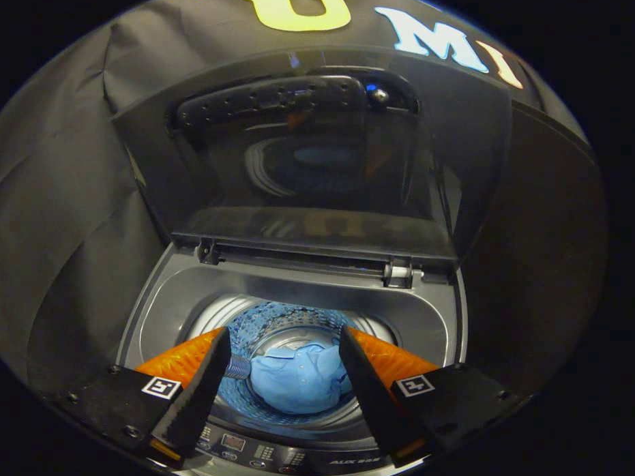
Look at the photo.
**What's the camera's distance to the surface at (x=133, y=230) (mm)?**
About 486mm

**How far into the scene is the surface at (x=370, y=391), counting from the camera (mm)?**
About 80mm

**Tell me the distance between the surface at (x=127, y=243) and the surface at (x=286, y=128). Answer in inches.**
About 24.4in

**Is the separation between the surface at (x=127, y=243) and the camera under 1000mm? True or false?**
True

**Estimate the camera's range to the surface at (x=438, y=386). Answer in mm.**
About 60mm

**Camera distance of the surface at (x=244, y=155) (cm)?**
About 19.3cm

